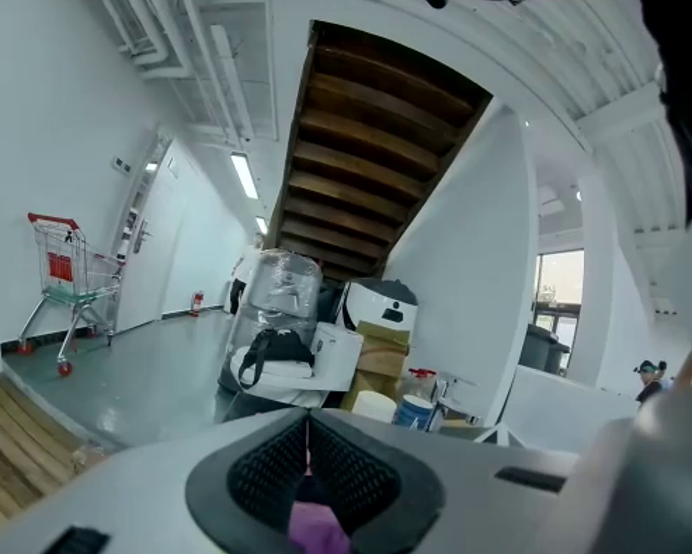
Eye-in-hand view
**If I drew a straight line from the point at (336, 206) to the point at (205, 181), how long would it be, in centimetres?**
Estimated: 202.4 centimetres.

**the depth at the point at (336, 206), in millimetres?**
About 2114 millimetres.

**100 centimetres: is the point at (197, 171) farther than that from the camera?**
Yes.

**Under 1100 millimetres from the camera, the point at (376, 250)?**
No.

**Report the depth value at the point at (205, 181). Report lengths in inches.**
Maybe 99.2 inches.

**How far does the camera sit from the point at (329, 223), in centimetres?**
Roughly 220.2 centimetres.

